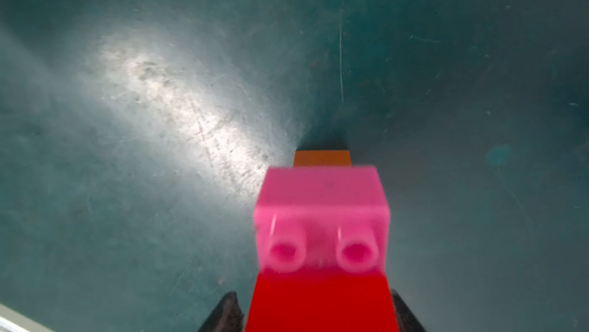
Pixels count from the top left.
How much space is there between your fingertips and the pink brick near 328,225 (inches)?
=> 1.8 inches
